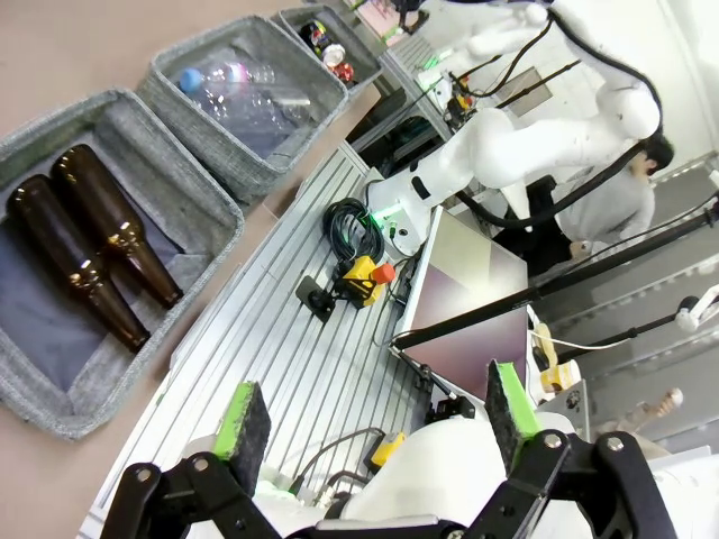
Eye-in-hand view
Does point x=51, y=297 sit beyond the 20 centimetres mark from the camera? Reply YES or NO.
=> YES
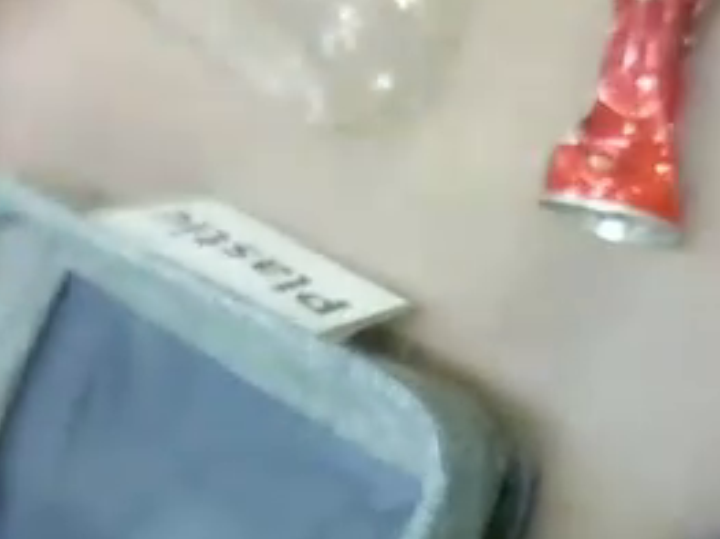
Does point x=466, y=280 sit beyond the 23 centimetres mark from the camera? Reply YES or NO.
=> YES
